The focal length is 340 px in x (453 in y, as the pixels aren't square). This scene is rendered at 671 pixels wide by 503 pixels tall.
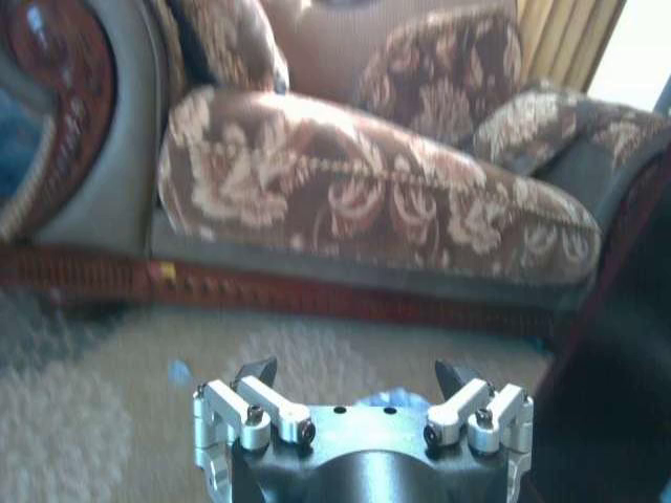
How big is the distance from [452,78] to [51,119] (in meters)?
1.338

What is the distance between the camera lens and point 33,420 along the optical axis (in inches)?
24.22

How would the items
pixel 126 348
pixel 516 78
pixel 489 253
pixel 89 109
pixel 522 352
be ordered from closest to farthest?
pixel 89 109 < pixel 126 348 < pixel 489 253 < pixel 522 352 < pixel 516 78

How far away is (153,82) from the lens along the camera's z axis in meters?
0.651

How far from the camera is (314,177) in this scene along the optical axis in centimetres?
73.5

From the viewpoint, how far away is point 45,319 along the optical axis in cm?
77.4

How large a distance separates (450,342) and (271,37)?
946mm

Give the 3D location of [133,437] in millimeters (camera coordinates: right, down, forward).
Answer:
(-398, 263, 651)

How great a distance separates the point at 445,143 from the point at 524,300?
0.570 meters

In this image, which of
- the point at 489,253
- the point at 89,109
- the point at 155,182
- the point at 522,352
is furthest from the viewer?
the point at 522,352

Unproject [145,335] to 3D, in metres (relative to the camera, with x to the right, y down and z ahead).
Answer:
(-0.477, 0.148, 0.828)

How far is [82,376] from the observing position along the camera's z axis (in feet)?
2.315

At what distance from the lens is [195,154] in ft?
2.145

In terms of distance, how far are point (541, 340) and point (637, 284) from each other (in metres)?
0.870

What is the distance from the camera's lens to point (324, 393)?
0.876 meters

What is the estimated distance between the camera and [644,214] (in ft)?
2.091

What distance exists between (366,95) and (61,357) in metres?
1.133

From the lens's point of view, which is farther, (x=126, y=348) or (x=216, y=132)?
(x=126, y=348)

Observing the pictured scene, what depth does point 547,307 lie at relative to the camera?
1.271 meters

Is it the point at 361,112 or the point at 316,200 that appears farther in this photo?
the point at 361,112

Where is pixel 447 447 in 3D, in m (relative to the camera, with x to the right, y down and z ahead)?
(0.041, 0.055, 0.129)

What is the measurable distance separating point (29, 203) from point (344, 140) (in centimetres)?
63.6

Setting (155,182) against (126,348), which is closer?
(155,182)
